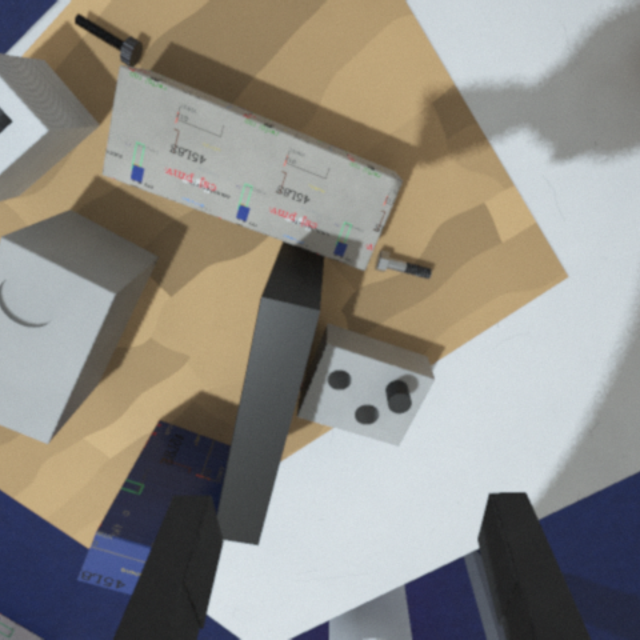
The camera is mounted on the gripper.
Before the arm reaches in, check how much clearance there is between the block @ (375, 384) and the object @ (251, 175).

Around 5.8 cm.

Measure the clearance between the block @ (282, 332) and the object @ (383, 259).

Around 3.4 cm.

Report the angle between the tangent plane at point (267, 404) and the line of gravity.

Around 90°.

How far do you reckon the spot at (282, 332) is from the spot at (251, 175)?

Around 8.9 cm.

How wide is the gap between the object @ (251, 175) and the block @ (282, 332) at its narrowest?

Around 0.9 cm.

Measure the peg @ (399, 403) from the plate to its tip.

Around 1.7 cm.

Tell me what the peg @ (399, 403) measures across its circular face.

Around 1.6 cm.

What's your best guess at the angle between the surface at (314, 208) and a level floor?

Around 0°.

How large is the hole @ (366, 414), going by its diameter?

Around 1.8 cm.

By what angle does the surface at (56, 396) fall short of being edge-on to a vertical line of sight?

Around 90°.

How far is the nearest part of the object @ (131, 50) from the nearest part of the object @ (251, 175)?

Around 0.7 cm.

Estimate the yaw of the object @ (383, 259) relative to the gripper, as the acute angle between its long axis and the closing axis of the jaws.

Around 16°.

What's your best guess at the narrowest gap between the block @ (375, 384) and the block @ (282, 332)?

Around 0.8 cm.

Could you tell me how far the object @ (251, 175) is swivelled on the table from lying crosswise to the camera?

Around 20°.

